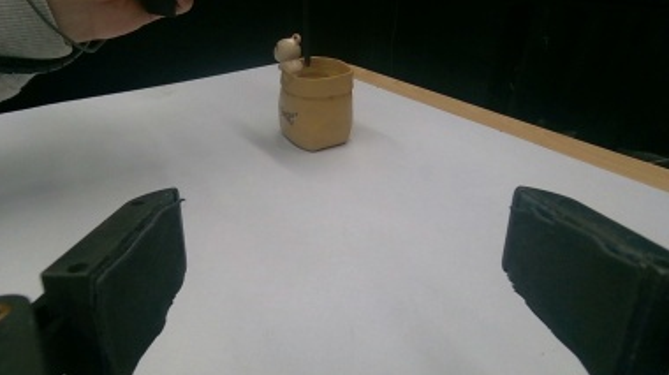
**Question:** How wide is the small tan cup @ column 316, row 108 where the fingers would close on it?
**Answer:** Just about 7.4 cm.

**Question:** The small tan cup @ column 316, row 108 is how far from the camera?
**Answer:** The small tan cup @ column 316, row 108 sits about 37.0 cm away.

